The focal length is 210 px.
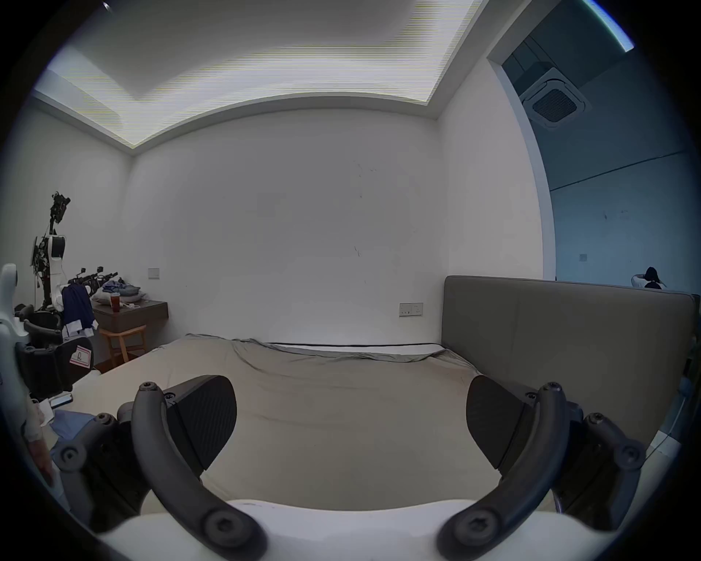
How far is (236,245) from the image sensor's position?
0.949 metres

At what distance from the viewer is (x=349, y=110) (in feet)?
2.930

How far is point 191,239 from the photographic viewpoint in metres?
0.920

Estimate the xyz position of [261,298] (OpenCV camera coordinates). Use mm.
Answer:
(-447, 86, 988)

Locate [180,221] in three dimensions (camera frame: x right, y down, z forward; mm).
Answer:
(-971, -343, 900)

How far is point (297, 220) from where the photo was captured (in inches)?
38.13

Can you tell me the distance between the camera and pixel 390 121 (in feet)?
2.976

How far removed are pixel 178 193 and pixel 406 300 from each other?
4.744 ft

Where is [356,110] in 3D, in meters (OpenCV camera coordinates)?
(0.033, -0.936, 0.896)

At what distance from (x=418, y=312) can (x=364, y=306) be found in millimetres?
292

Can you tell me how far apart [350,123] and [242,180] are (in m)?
0.646

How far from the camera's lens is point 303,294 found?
1.005 metres

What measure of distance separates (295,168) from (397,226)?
599mm

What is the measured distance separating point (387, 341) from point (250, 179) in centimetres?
111.4

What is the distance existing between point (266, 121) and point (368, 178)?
0.687 metres

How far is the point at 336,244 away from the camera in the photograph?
991 mm

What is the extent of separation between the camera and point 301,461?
341mm

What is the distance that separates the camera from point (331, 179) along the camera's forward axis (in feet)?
3.134
